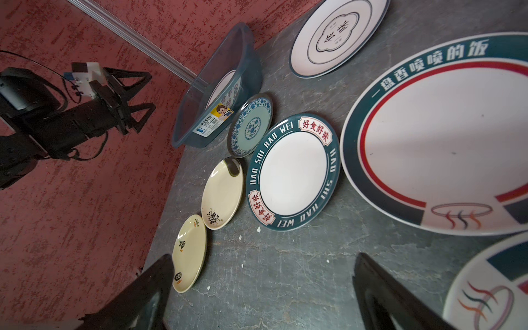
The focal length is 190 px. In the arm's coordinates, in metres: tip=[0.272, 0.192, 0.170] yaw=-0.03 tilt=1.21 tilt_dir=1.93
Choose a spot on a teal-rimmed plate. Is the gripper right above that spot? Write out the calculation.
Teal-rimmed plate: pixel (294, 166)
Going straight down, the gripper lands at: (369, 276)
Gap right in the image ≈ -0.065 m
Gap up in the image ≈ 0.147 m
Image right, in the arm's axes = (cos(yaw), sin(yaw)) = (cos(-0.03), sin(-0.03)) = (1.000, -0.030)
Image up, in the arm's axes = (-sin(yaw), cos(yaw)) = (0.030, 1.000)
Move = gap right · image right + gap up · image up = -0.065 · (1.000, -0.030) + 0.147 · (0.030, 1.000) = (-0.061, 0.149) m
Goal = tip + move = (0.272, 0.192) + (-0.061, 0.149) = (0.211, 0.341) m
Distance to move = √((-0.061)² + 0.149²) = 0.161 m
Lined up (within 0.02 m)? 0.161 ≥ 0.02, so no
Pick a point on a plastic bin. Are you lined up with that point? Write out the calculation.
Plastic bin: pixel (228, 91)
Going straight down, the gripper lands at: (369, 276)
Gap right in the image ≈ -0.160 m
Gap up in the image ≈ 0.338 m
Image right, in the arm's axes = (cos(yaw), sin(yaw)) = (cos(-0.03), sin(-0.03)) = (1.000, -0.030)
Image up, in the arm's axes = (-sin(yaw), cos(yaw)) = (0.030, 1.000)
Move = gap right · image right + gap up · image up = -0.160 · (1.000, -0.030) + 0.338 · (0.030, 1.000) = (-0.150, 0.343) m
Goal = tip + move = (0.272, 0.192) + (-0.150, 0.343) = (0.122, 0.535) m
Distance to move = √((-0.150)² + 0.343²) = 0.374 m
Lined up (within 0.02 m)? 0.374 ≥ 0.02, so no
